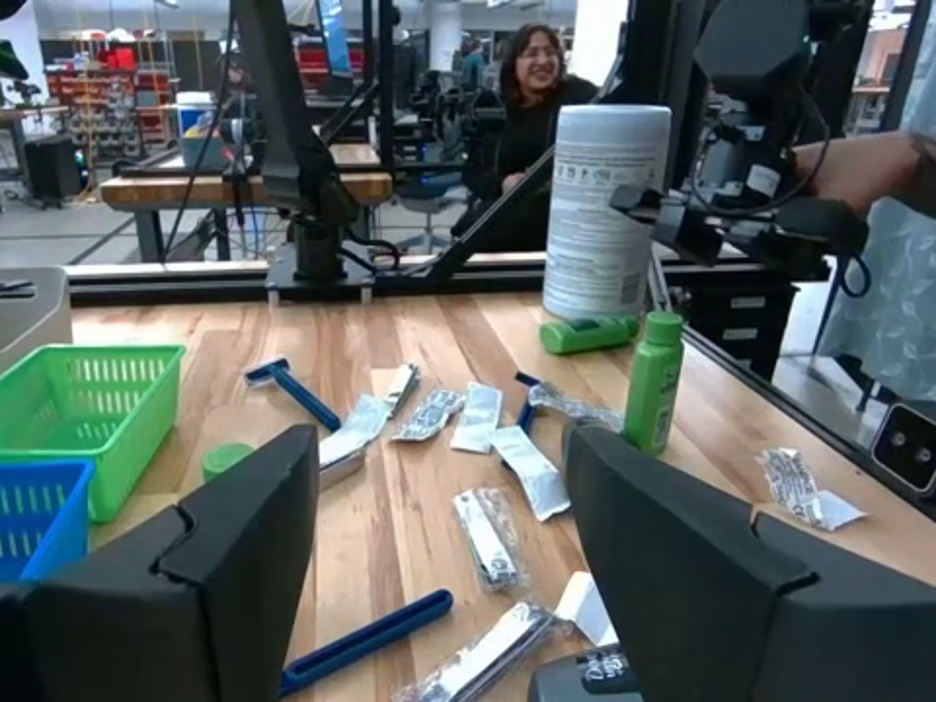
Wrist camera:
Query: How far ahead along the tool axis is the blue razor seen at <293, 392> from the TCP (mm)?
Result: It's 370 mm.
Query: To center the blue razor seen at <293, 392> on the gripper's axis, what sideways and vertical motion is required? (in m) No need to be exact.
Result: You'd move 0.09 m to the left and 0.14 m down.
